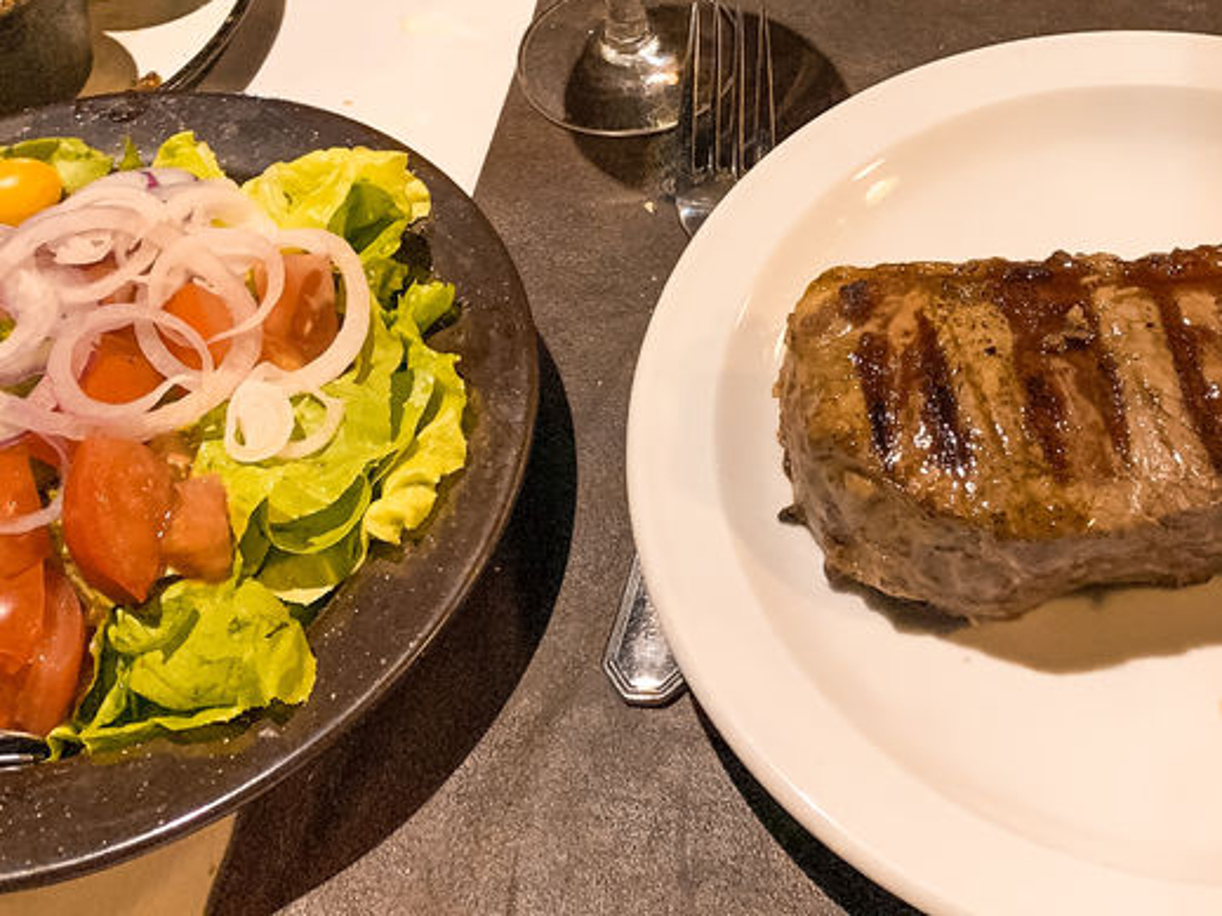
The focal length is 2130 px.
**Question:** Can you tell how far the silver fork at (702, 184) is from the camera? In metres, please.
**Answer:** 0.535 m.

